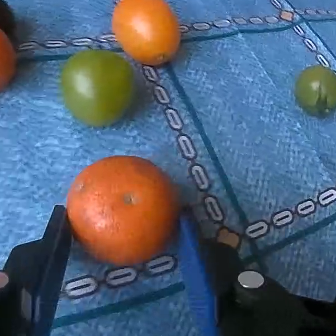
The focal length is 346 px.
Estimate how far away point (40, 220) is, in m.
0.13
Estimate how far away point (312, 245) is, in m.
0.14
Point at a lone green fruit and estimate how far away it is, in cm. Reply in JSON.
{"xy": [317, 91], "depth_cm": 16.8}
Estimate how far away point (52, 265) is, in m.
0.09
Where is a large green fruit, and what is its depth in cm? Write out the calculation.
Position in the image: (97, 86)
Endpoints: (97, 49), (97, 127)
Size in the image = 127 - 49 = 78 px
Physical size ≈ 3.4 cm
Distance = focal length × physical size / size in the image = 346 × 3.4 / 78 = 15.1 cm
